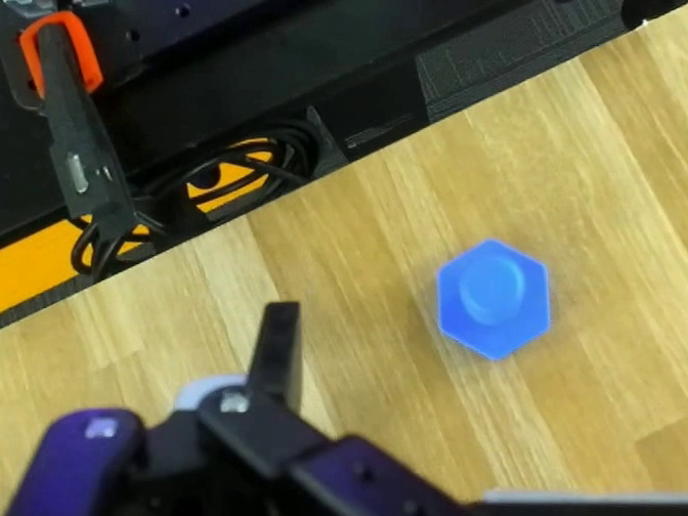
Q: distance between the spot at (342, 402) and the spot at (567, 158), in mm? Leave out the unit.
144

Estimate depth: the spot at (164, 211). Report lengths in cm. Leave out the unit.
37.4

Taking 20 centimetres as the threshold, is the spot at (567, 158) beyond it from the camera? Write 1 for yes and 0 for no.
1

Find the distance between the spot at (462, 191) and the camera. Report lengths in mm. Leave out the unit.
327

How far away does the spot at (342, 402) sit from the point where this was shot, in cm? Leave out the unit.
32.6

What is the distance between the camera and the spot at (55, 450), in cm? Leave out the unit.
10.4

